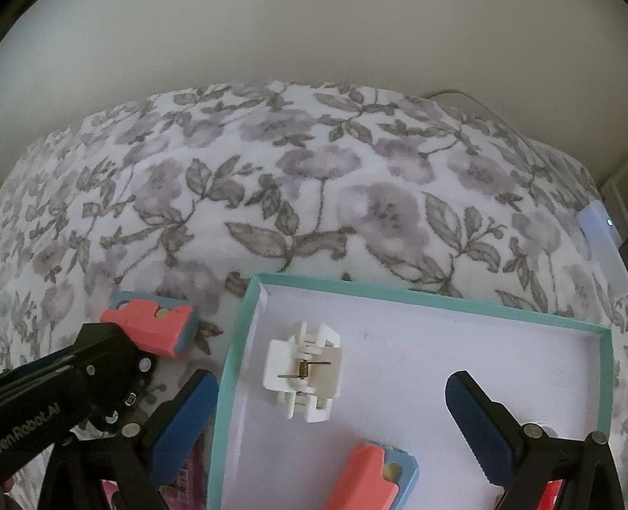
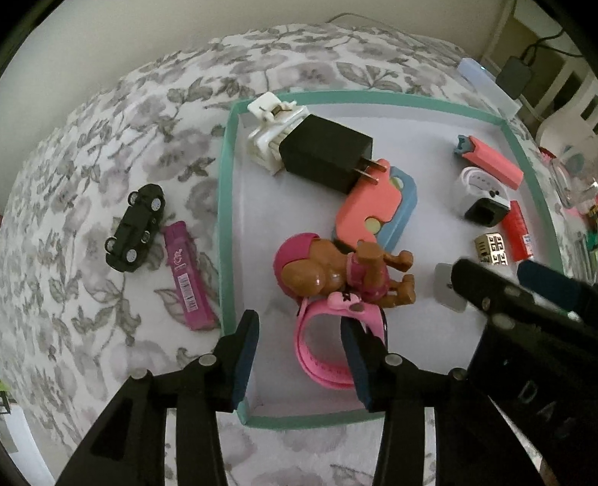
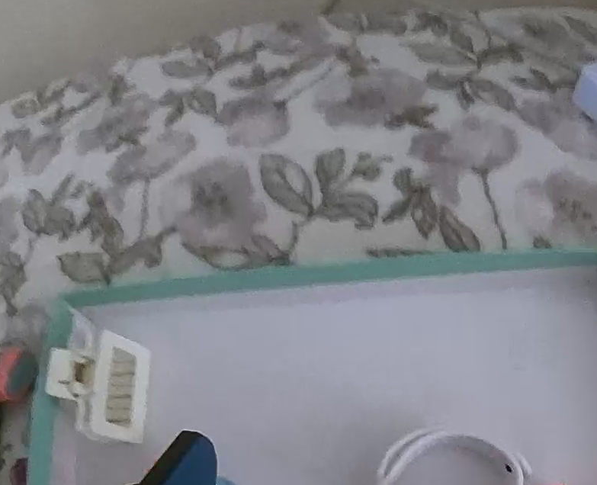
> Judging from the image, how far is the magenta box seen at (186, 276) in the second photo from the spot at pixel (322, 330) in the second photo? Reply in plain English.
Straight line: 9.9 centimetres.
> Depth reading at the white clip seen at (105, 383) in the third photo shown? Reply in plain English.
About 20.2 centimetres.
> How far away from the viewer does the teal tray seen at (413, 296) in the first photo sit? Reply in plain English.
Its depth is about 15.0 centimetres.
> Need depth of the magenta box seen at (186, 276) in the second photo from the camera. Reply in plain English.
Estimated at 14.8 centimetres.
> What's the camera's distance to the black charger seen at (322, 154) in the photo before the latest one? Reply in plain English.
I'd say 14.0 centimetres.
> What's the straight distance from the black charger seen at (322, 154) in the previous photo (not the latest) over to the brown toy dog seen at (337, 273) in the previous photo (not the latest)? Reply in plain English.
Close to 7.5 centimetres.
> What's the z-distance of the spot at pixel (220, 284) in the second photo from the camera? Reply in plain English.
The spot at pixel (220, 284) in the second photo sits about 12.5 centimetres away.
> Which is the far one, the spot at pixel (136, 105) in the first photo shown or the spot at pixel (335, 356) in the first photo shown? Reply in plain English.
That's the spot at pixel (136, 105) in the first photo shown.
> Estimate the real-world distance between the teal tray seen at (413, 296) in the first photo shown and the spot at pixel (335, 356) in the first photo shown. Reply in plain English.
6.2 centimetres or so.
